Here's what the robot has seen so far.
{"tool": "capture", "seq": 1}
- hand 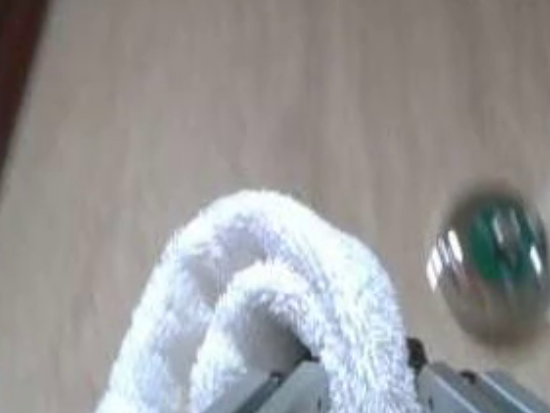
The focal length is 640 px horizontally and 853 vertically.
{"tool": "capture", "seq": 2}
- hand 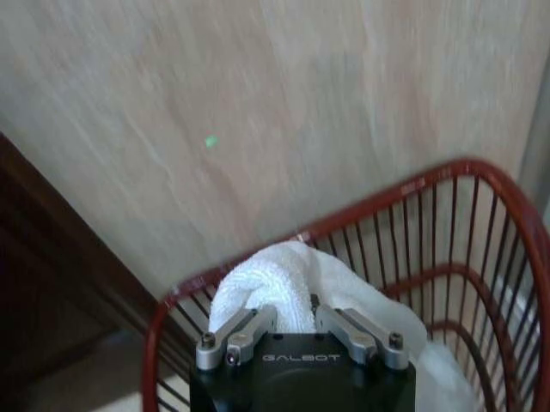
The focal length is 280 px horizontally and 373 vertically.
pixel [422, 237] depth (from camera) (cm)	32.5
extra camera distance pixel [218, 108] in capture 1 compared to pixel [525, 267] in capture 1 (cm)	8.3
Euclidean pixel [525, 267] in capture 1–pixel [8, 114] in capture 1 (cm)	41.8
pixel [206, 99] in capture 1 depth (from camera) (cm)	54.8
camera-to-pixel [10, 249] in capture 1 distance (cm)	49.6
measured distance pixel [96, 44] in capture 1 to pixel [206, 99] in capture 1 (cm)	10.8
